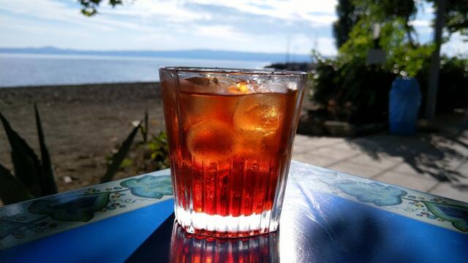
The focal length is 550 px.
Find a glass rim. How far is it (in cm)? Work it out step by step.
Pixel: (235, 71)
Endpoints: (159, 68), (306, 74)
Apparent size = √((306 − 159)² + (74 − 68)²) = 147 px
Actual size ≈ 8.3 cm
Depth = focal length × actual size / apparent size = 550 × 8.3 / 147 = 31.1 cm
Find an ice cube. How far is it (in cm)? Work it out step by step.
Pixel: (258, 115)
Endpoints: (235, 127), (284, 102)
Apparent size = √((284 − 235)² + (127 − 102)²) = 55 px
Actual size ≈ 3.1 cm
Depth = focal length × actual size / apparent size = 550 × 3.1 / 55 = 31.0 cm
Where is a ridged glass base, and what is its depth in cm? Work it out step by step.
Pixel: (225, 223)
Endpoints: (177, 220), (277, 226)
Apparent size = √((277 − 177)² + (226 − 220)²) = 100 px
Actual size ≈ 5.8 cm
Depth = focal length × actual size / apparent size = 550 × 5.8 / 100 = 31.9 cm
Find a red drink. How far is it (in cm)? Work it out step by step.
Pixel: (227, 153)
Endpoints: (217, 79), (236, 236)
Apparent size = √((236 − 217)² + (236 − 79)²) = 158 px
Actual size ≈ 9.0 cm
Depth = focal length × actual size / apparent size = 550 × 9.0 / 158 = 31.3 cm
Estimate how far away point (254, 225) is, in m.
0.321
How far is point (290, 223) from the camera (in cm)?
34.1
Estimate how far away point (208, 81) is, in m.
0.306
